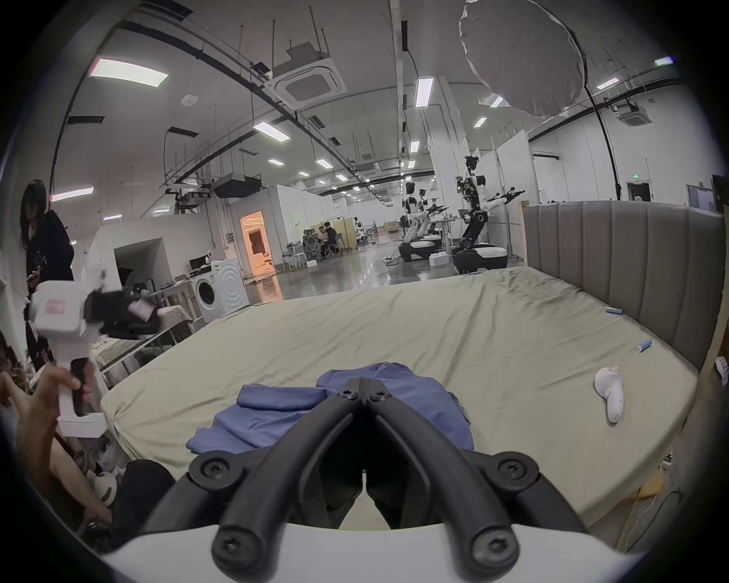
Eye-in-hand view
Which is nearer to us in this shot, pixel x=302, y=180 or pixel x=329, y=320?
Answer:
pixel x=329, y=320
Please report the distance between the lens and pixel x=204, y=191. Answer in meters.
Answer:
5.64 m
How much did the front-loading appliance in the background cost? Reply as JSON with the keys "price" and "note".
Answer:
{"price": null, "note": "The photo can't show what it cost, so I can't tell."}
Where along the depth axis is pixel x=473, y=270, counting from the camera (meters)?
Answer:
2.39 m
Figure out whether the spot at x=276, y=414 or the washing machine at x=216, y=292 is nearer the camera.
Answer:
the spot at x=276, y=414
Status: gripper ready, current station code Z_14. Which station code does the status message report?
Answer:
Z_14
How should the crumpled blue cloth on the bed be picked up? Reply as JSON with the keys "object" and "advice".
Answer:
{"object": "crumpled blue cloth", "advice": "Pinch a raised fold gently, lift slowly, and avoid catching the bed sheet underneath."}
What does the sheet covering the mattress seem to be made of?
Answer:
Thin woven fabric
